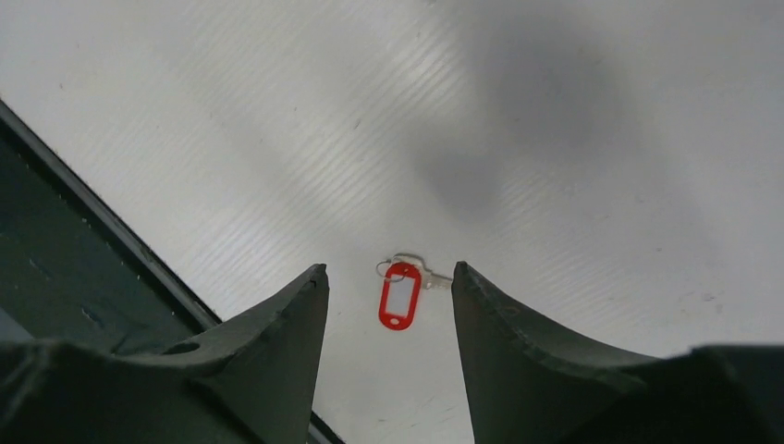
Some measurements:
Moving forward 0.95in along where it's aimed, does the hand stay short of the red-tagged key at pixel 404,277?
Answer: Yes.
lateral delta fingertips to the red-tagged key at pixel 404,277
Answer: 0.3in right.
